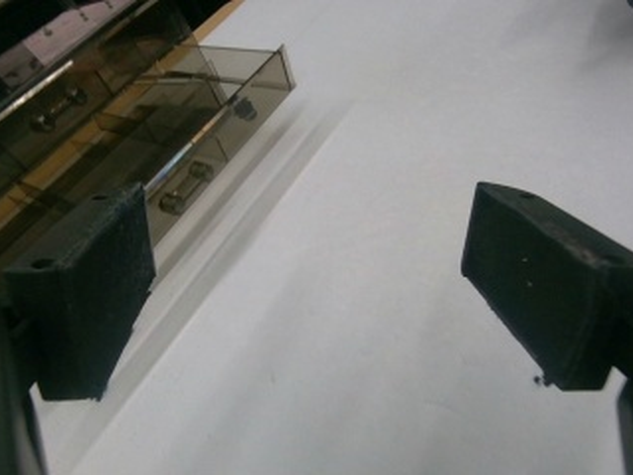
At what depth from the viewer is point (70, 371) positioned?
0.237ft

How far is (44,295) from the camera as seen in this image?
0.221 ft

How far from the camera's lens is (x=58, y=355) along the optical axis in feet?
0.23

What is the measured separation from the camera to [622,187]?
268 millimetres

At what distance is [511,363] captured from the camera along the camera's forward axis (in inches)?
8.54

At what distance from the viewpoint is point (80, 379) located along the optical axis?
0.07 metres

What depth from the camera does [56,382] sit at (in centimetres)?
7.3

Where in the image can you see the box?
(115, 127)
